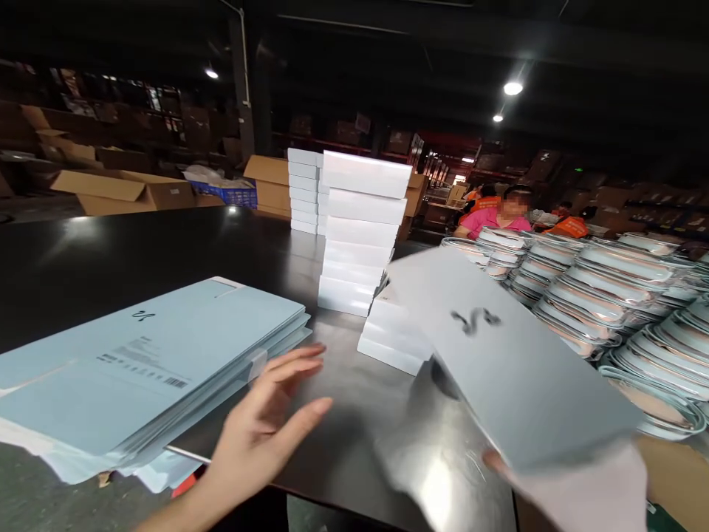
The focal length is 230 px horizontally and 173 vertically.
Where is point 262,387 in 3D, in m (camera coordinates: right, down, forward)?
(-0.073, 0.132, 0.212)

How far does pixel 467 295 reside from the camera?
146 millimetres

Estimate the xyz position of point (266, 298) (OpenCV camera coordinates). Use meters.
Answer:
(-0.169, 0.087, 0.517)

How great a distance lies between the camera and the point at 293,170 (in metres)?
1.142

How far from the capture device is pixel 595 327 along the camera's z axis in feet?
1.282

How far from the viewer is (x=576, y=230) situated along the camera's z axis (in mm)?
2574

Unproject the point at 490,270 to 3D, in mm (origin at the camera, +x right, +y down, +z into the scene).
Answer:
(417, 18, 653)

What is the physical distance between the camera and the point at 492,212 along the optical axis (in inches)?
51.75

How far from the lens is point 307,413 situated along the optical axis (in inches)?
7.82

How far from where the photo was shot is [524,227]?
1.238m

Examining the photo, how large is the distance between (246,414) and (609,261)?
0.619m

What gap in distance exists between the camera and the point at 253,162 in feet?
7.251

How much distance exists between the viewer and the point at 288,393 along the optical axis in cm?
26.2
